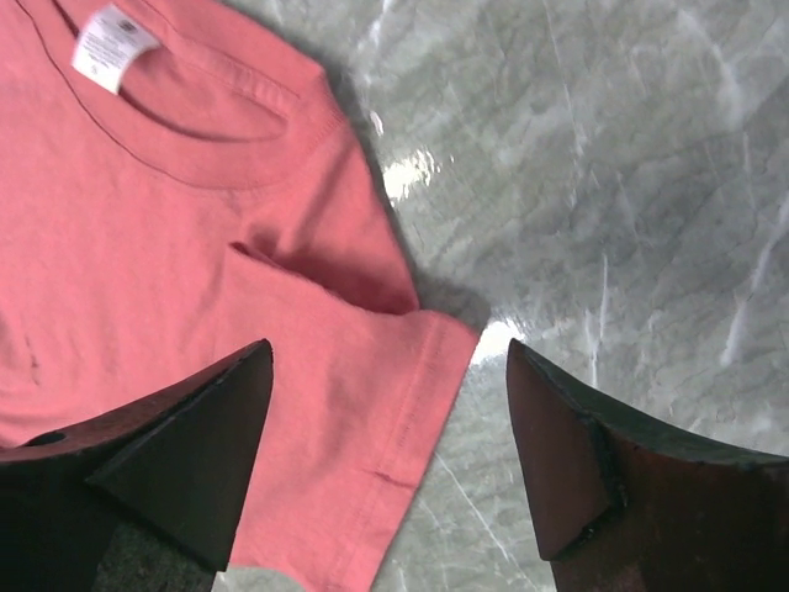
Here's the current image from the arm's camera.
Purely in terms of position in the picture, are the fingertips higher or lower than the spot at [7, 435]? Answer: higher
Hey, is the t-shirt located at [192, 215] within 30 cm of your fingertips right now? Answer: yes
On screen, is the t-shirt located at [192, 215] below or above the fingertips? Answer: above
